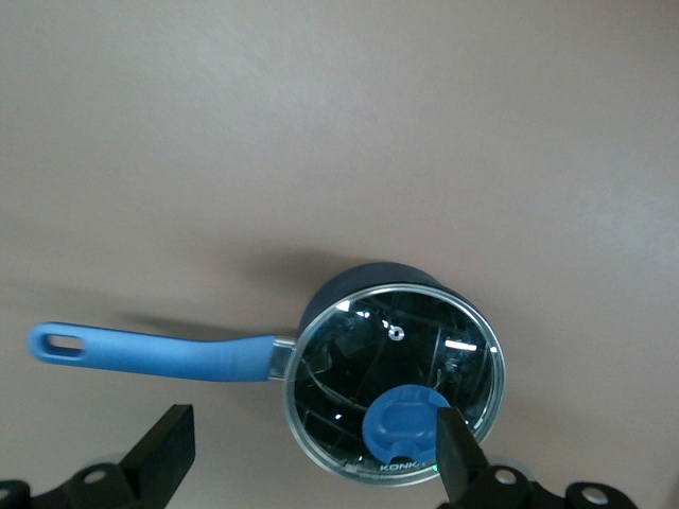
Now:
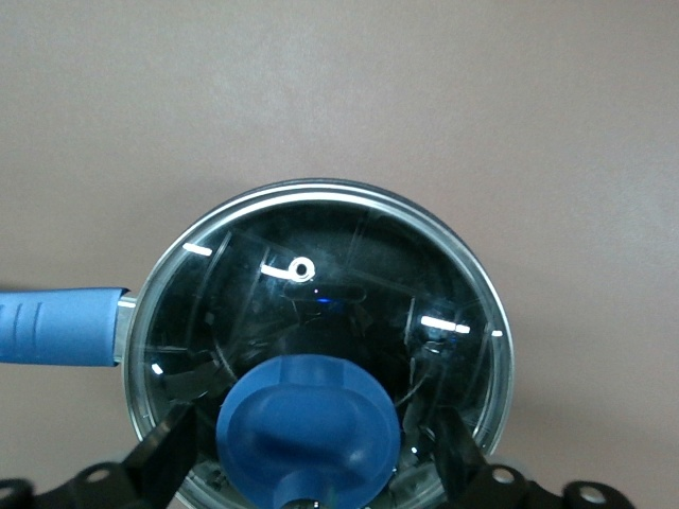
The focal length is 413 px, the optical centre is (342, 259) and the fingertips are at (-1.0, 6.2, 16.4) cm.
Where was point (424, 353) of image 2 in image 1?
[448, 367]
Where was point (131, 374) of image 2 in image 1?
[288, 389]
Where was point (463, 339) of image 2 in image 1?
[472, 355]
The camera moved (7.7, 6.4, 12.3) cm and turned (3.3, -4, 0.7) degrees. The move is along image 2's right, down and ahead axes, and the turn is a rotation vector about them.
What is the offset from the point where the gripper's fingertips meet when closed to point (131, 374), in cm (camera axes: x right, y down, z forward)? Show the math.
Match in image 1: (288, 389)
Lens distortion: small
With the camera's turn undone = (288, 389) rotated by (-3.3, 4, -0.7) degrees = (318, 415)
Disparity in x = 318 − 131 = 187 px
Pixels from centre = 318 − 342 = -24 px
Depth = (focal length × move right − pixels from centre × move ahead) / disparity = (413 × 7.7 − (-24) × 12.3) / 187 = (3180.1 − (-295.2)) / 187 = 3475.3 / 187 = 18.6 cm
Right of the camera ≈ -9.6 cm
Down from the camera ≈ 5.3 cm
Offset = (right, down, depth) − fingertips = (-9.6, 5.3, 18.6) − (-1.0, 6.2, 16.4) = (-8.6, -0.9, 2.2) cm
Is that point where the fingertips would close? no
